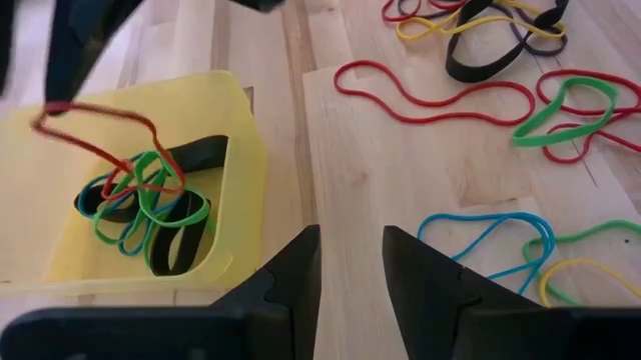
In the gripper's own frame, what is the left/right and up/down move toward the yellow bin at 241,150?
left: 0.058 meters / up: 0.009 meters

Would moving the gripper 0.1 meters in its pointing direction leave it still before the yellow bin at 241,150?
no

